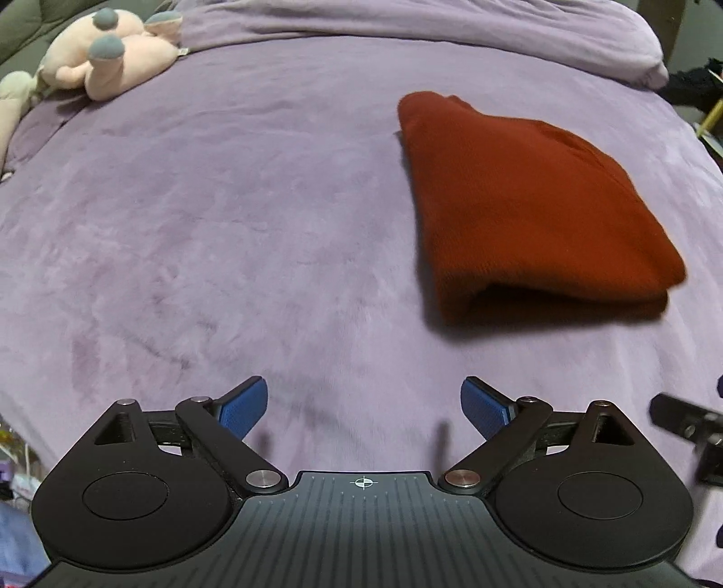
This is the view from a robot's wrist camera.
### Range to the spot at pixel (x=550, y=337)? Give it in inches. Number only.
7.9

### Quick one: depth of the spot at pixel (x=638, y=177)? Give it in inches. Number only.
12.2

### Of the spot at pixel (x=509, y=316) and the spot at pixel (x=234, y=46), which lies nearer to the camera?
spot at pixel (x=509, y=316)

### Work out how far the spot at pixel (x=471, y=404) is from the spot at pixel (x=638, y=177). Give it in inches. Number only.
16.5

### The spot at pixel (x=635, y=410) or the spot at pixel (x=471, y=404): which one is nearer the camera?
spot at pixel (x=471, y=404)

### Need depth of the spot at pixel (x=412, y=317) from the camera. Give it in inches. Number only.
8.3

